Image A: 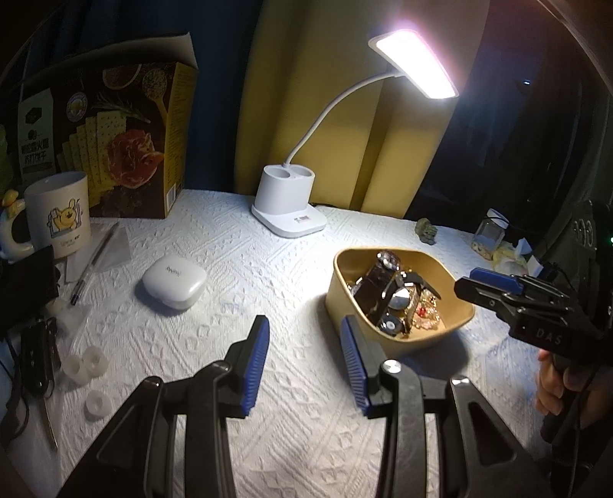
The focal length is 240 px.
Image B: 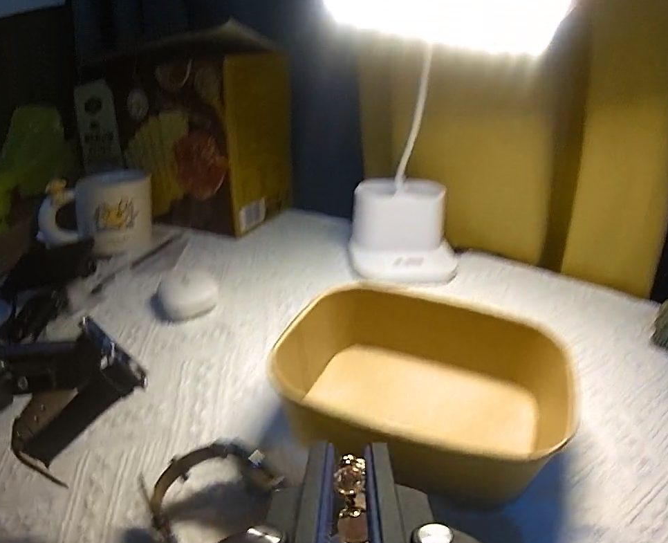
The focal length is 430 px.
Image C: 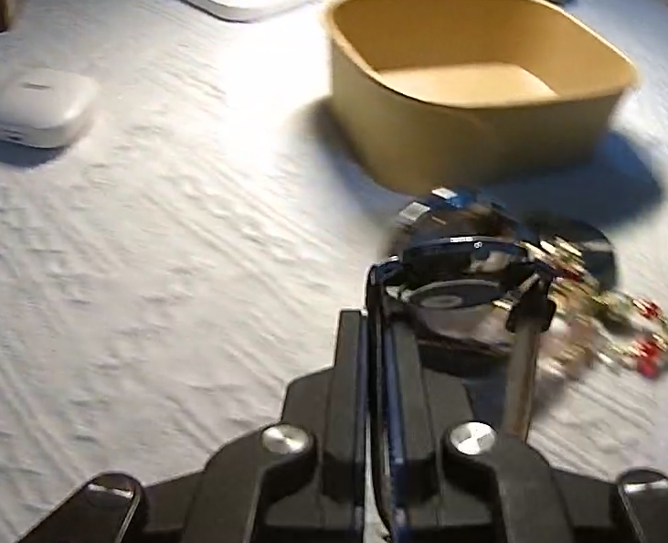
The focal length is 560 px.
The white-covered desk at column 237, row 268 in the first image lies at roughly 252 mm from the camera.
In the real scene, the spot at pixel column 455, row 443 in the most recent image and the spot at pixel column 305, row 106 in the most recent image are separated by 252 mm, point to point.
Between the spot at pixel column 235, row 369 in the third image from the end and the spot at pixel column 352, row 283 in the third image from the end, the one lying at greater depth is the spot at pixel column 352, row 283 in the third image from the end.
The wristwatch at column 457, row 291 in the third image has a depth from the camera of 120 mm.
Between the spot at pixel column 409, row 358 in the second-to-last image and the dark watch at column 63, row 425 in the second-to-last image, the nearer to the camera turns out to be the dark watch at column 63, row 425 in the second-to-last image.
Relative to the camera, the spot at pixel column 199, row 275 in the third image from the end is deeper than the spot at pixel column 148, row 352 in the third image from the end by 55 mm.
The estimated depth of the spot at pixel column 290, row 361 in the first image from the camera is 184 mm.
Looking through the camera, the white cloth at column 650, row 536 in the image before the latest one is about 152 mm away.
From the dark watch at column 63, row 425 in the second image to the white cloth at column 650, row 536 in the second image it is 303 mm.
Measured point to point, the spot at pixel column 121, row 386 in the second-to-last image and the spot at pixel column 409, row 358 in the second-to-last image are 204 mm apart.
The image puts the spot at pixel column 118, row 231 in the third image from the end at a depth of 237 mm.
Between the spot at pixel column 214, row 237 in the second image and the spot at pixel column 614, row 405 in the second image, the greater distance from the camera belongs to the spot at pixel column 214, row 237 in the second image.
